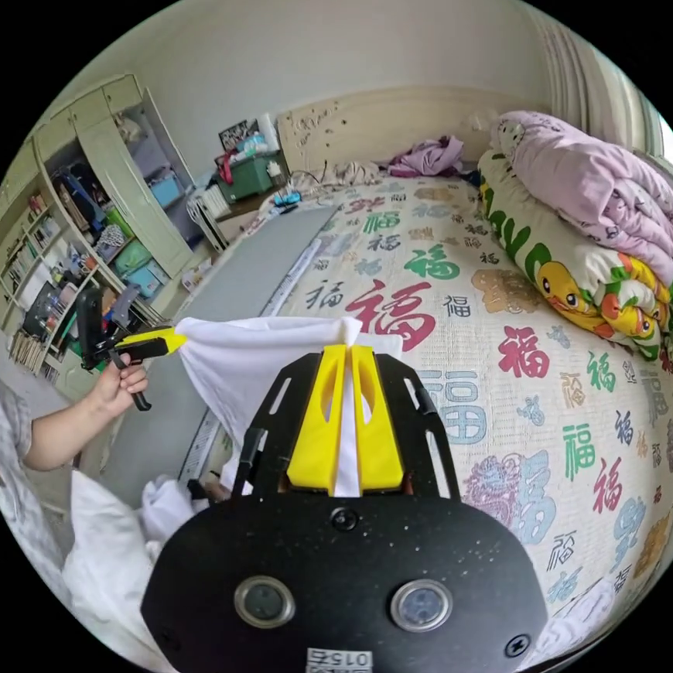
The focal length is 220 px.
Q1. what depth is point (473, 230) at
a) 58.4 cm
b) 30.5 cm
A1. a

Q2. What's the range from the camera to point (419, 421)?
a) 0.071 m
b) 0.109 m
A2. a

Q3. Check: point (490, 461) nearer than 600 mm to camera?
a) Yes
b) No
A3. a

